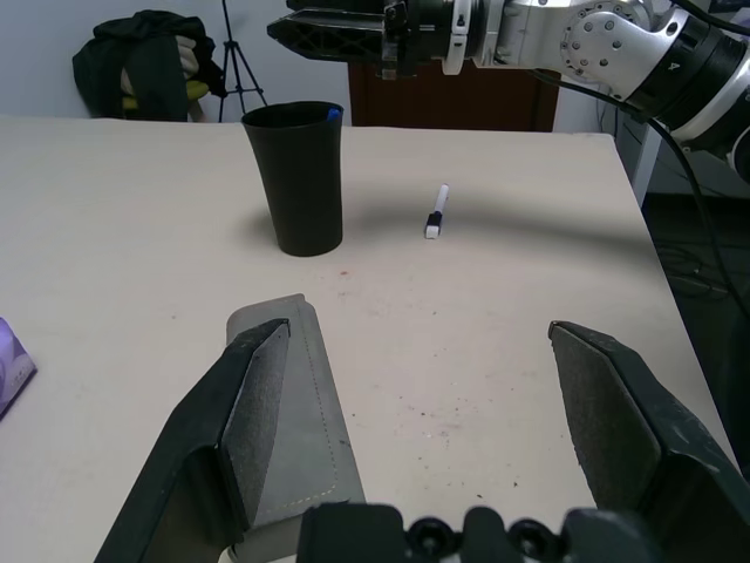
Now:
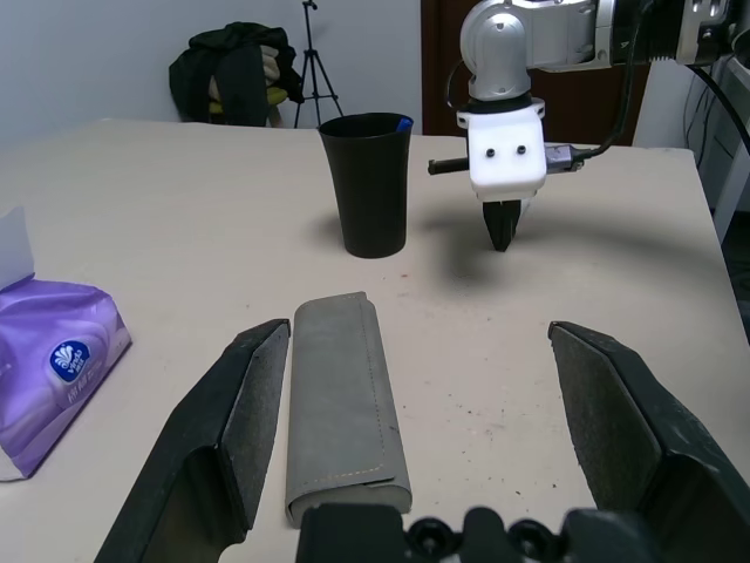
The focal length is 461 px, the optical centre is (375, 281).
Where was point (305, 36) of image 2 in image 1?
[224, 27]
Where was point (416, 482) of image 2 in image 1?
[374, 496]
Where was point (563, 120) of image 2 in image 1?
[483, 112]
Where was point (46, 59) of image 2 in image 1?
out of view
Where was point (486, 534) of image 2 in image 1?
on the gripper
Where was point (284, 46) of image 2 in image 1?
[201, 36]
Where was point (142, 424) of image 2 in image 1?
[52, 465]
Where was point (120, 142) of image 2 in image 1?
[15, 141]
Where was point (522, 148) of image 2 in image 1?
moved
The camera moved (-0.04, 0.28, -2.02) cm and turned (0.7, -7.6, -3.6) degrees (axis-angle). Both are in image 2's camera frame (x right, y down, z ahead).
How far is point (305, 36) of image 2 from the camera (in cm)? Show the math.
In image 1: (224, 27)
Lens distortion: small
Corrected for the turn = (224, 27) rotated by (-0.7, 7.6, 3.6) degrees = (305, 35)
Parallax in y = 35 - 36 = -1 px, too small to triangulate
Depth ≈ 224.3 cm
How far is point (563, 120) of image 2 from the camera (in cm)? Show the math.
In image 1: (483, 112)
Lens distortion: small
Corrected for the turn = (483, 112) rotated by (-0.7, 7.6, 3.6) degrees = (560, 121)
Parallax in x = 560 - 563 = -3 px, too small to triangulate
Depth ≈ 198.1 cm
